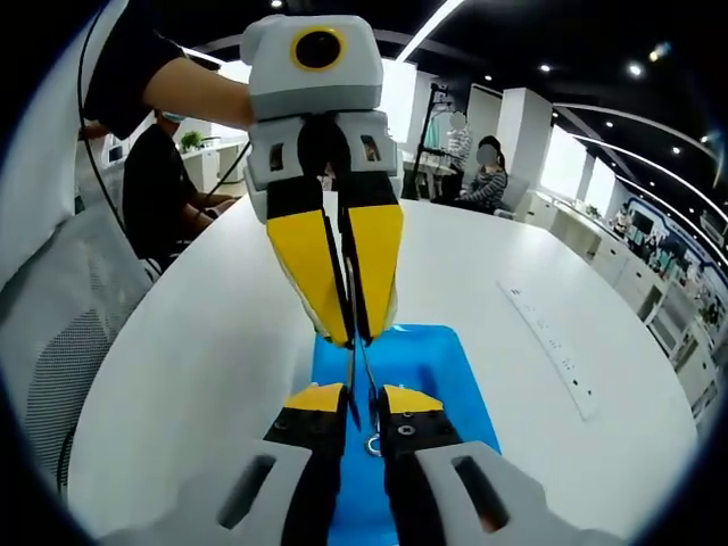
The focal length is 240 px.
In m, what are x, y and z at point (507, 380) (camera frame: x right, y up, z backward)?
(0.159, -0.114, -0.216)

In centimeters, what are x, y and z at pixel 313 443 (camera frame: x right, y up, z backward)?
(-1.6, -5.2, -6.1)

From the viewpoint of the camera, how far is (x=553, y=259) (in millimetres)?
546

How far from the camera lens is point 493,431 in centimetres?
12.1

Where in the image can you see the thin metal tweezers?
(352, 372)

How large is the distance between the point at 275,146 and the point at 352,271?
79mm

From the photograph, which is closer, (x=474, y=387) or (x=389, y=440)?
(x=389, y=440)

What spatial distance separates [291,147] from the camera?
0.103 metres

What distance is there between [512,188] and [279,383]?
2231mm

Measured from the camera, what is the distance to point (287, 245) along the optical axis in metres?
0.077

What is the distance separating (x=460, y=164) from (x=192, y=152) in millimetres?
3301

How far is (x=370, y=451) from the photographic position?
0.488 ft

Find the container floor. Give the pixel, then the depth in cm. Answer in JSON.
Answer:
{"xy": [432, 364], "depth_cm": 21.7}

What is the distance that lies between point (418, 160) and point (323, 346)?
1.841 meters

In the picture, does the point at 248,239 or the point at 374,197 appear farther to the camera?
the point at 248,239

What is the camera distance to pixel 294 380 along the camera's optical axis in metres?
0.198

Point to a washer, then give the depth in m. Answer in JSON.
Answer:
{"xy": [370, 445], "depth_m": 0.153}

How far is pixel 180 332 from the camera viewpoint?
209 mm

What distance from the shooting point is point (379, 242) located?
0.082 metres

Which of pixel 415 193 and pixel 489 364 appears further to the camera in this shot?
pixel 415 193
